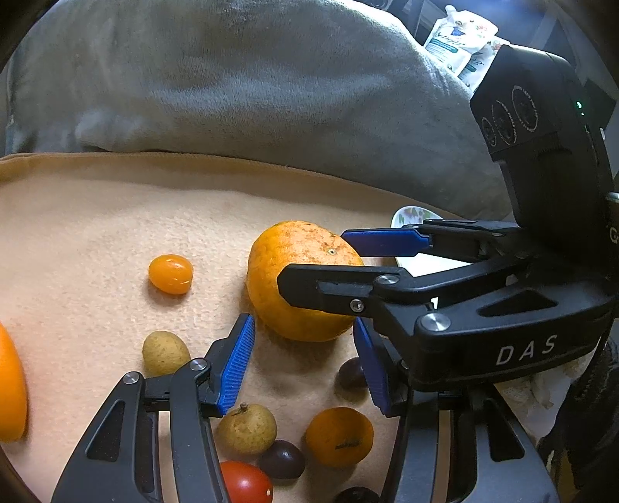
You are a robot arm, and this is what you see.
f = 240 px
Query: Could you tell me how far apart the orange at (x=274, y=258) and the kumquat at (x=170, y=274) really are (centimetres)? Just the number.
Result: 6.0
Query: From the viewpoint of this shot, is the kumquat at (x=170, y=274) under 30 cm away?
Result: Yes
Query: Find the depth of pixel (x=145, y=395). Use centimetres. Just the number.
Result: 5.5
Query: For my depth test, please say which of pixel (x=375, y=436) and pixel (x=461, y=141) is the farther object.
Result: pixel (x=461, y=141)
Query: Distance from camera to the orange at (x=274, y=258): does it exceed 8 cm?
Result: Yes
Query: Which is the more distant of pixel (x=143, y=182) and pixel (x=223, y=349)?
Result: pixel (x=143, y=182)
